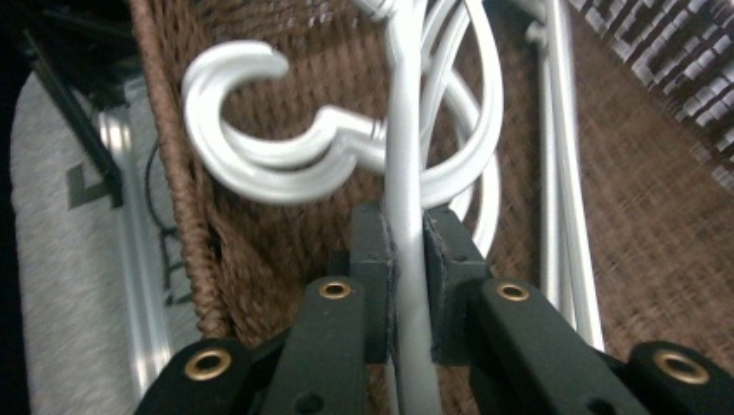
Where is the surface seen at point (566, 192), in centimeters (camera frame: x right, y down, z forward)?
(10.8, -0.8, 20.2)

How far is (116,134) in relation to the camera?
1082mm

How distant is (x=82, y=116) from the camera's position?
93.7cm

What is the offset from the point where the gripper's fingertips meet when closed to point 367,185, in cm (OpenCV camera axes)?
(-0.9, -2.1, 11.2)

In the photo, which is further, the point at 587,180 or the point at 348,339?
the point at 587,180

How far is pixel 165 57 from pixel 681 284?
10.15 inches

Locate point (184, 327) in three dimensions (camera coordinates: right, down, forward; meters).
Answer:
(-0.427, 0.280, 0.873)

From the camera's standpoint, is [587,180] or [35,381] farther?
[35,381]

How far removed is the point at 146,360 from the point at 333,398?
39.17 inches

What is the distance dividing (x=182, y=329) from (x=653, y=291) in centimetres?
92.3

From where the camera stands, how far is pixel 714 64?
201 mm

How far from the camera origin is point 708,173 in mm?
216

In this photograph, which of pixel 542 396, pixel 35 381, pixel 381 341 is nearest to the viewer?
pixel 542 396

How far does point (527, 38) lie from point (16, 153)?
1.401 meters

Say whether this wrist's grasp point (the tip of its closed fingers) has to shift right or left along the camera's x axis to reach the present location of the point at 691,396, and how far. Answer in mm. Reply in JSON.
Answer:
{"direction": "right", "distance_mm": 33}

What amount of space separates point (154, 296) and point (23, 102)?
0.797 meters

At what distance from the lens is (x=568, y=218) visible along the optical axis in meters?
0.195

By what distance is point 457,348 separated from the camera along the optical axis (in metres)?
0.082

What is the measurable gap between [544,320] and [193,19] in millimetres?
232

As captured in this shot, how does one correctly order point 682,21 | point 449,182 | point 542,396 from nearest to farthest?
point 542,396, point 449,182, point 682,21

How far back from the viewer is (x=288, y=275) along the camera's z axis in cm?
20.5

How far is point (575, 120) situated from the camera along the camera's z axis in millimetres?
234

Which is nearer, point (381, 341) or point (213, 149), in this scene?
point (381, 341)

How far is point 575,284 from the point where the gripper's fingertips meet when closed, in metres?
0.117

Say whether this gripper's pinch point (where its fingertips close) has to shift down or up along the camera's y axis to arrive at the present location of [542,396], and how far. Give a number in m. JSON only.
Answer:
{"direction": "down", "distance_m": 0.017}

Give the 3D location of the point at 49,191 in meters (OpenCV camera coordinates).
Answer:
(-0.875, -0.046, 1.026)

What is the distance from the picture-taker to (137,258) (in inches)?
37.02
